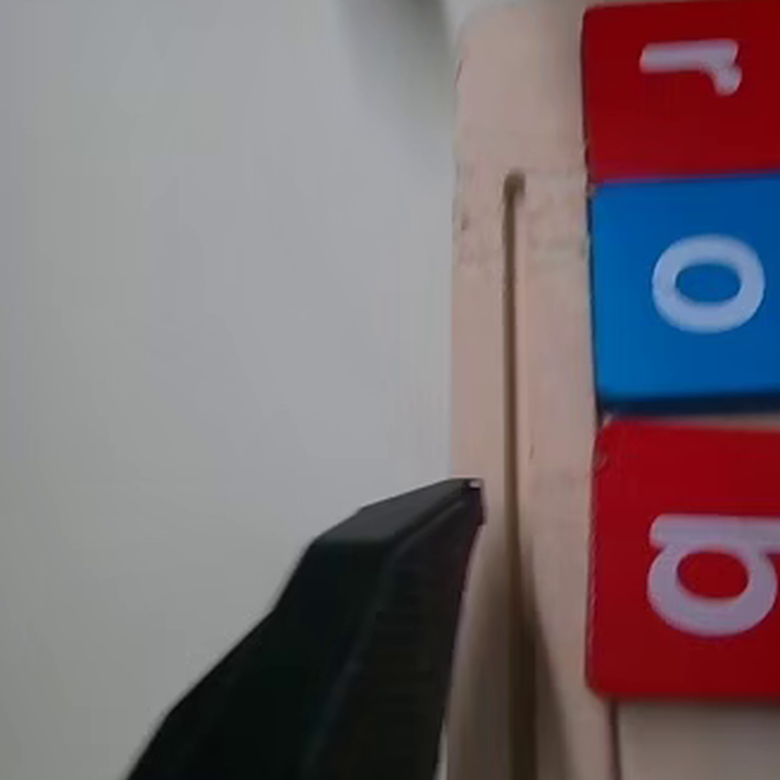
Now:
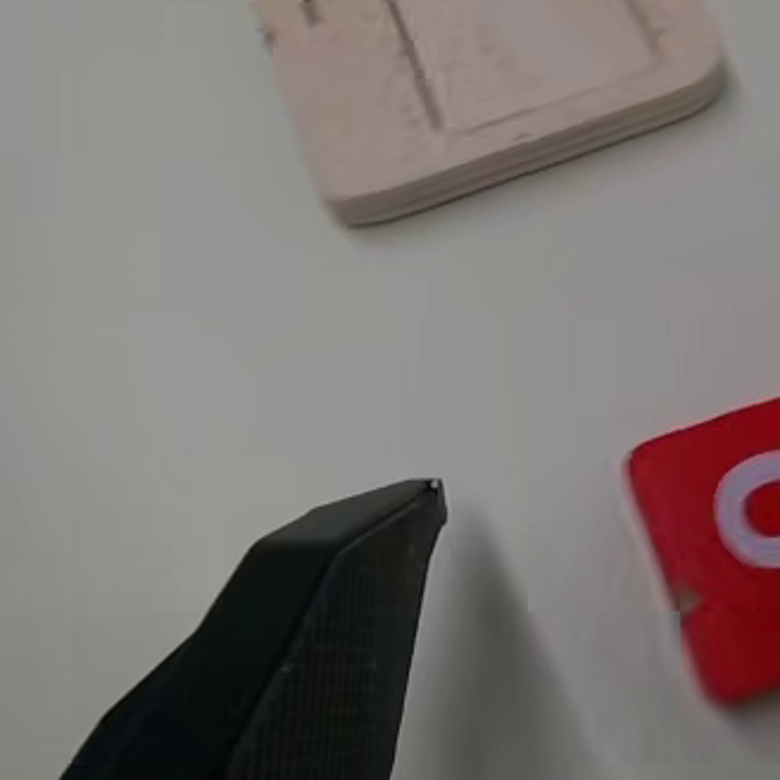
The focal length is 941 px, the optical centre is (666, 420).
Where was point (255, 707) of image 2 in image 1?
on the gripper
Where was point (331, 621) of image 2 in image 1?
on the gripper
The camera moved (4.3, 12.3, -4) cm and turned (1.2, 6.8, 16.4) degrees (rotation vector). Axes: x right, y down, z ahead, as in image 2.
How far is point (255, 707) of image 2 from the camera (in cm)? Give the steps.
Same point in image 1: it moves with the camera, so can't triangulate
Depth by eye ≈ 6.0 cm
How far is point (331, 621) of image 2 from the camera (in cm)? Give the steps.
Same point in image 1: it moves with the camera, so can't triangulate
Depth by eye ≈ 7.1 cm
